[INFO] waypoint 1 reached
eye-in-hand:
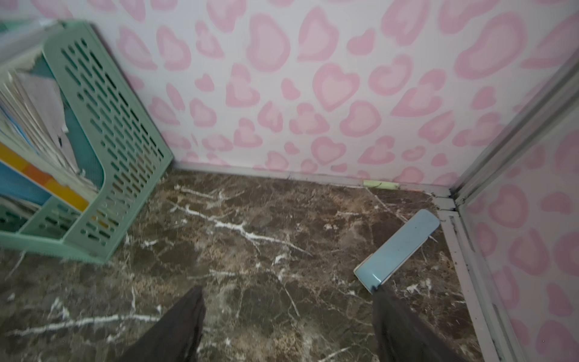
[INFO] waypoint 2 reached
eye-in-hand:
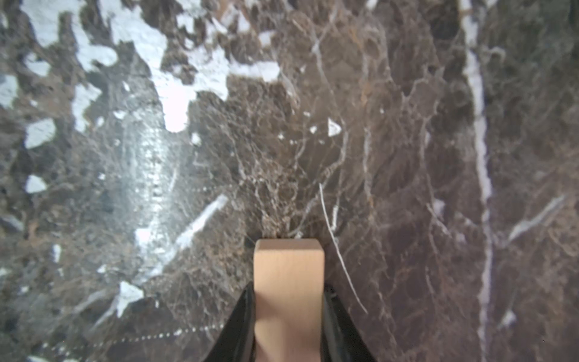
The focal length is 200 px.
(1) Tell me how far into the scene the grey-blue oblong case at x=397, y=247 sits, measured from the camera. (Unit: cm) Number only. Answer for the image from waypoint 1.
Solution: 30.5
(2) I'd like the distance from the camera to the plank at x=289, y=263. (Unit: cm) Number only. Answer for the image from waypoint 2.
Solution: 8.2
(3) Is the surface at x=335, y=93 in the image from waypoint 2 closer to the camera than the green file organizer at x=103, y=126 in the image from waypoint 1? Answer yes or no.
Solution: Yes
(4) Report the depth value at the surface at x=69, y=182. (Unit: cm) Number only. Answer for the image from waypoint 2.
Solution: 9.0
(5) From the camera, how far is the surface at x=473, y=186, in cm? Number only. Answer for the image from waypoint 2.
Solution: 9.9
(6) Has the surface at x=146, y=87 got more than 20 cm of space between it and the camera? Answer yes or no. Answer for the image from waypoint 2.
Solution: No
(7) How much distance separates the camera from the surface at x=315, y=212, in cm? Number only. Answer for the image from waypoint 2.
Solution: 9.6
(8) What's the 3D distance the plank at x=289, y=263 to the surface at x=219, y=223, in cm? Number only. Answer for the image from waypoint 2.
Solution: 3.7
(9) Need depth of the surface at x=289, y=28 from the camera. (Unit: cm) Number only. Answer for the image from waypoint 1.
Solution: 28.4
